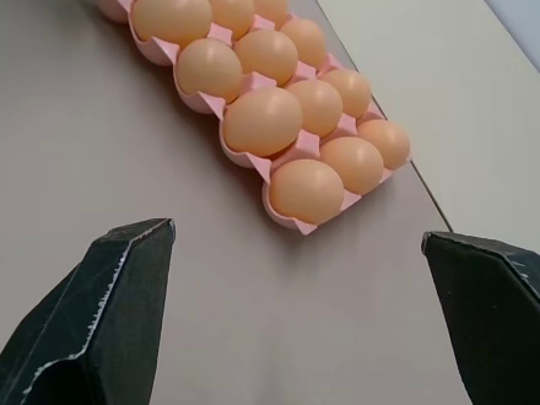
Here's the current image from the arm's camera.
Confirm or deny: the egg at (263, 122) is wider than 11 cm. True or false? False.
